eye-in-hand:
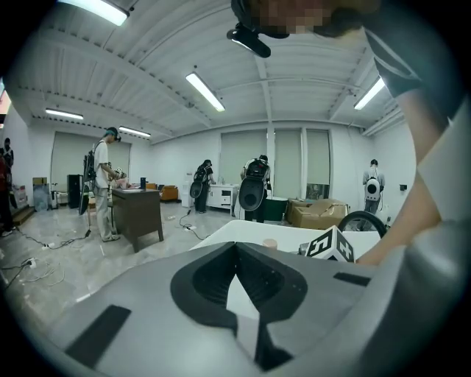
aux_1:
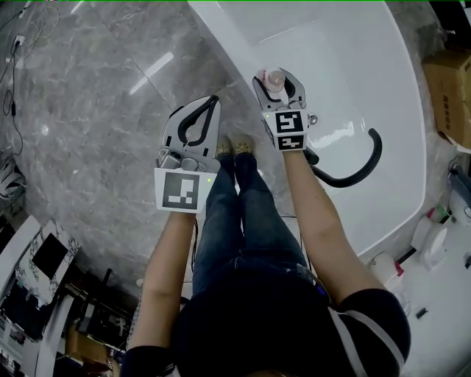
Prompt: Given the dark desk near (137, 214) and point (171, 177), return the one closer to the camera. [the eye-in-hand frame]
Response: the dark desk near (137, 214)

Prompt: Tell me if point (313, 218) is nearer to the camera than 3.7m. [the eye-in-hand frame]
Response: yep

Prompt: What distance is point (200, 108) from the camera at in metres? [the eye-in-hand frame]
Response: about 2.71m

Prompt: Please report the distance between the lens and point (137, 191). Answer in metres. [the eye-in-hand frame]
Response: about 1.21m

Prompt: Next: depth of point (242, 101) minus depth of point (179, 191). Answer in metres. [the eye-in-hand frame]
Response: about -2.05m

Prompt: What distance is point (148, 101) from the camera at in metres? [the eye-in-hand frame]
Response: about 2.02m

